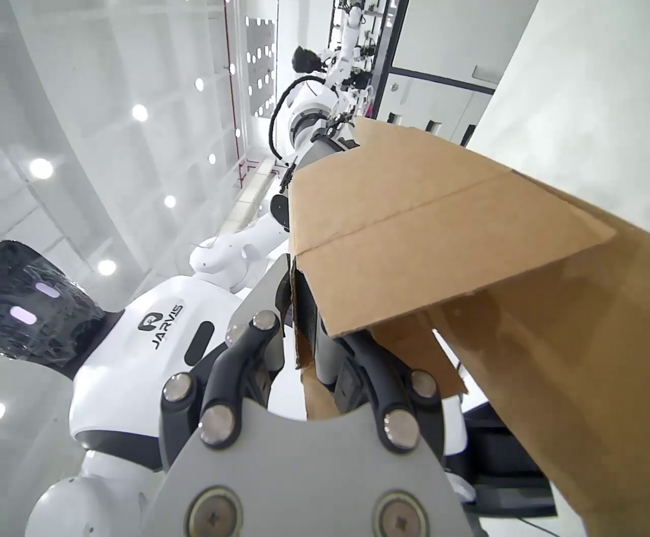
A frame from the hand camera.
Question: Along the camera's viewing axis, how much farther is the spot at (213, 197) than the spot at (115, 258) (cm)?
Answer: It's 203 centimetres farther away.

Question: Okay, the spot at (166, 228) versus the spot at (122, 38): which one's closer to the camera?
Answer: The spot at (122, 38).

Question: What's the depth to the spot at (101, 18) (cm)?
Answer: Depth: 329 centimetres.

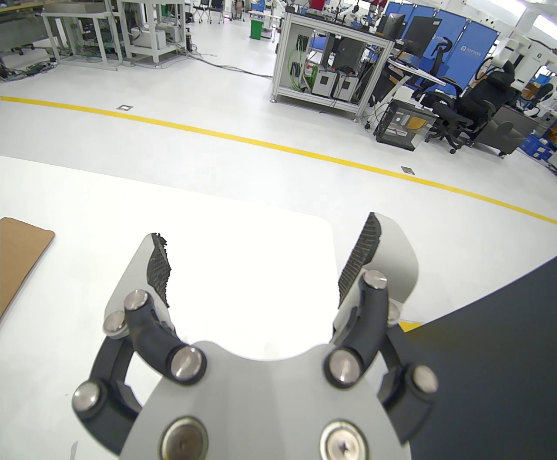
Question: Okay, the spot at (340, 85) versus the spot at (303, 141): which one's closer to the camera?
Answer: The spot at (303, 141).

Question: What's the depth to the spot at (199, 55) (cm)?
Answer: Depth: 362 centimetres.

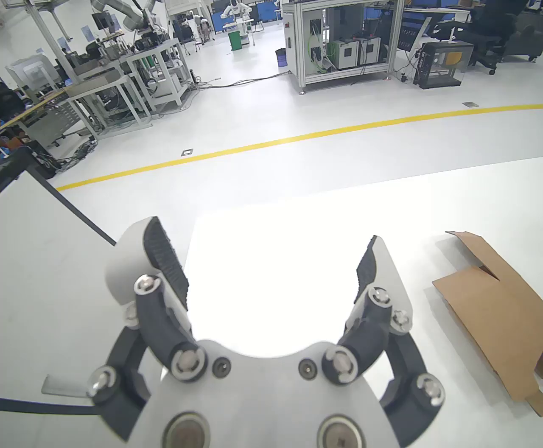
Question: Okay, the spot at (341, 17) versus the spot at (256, 210): which one's closer to the camera?
Answer: The spot at (256, 210).

Question: What's the depth to the spot at (83, 102) (cm)?
Answer: Depth: 291 centimetres.

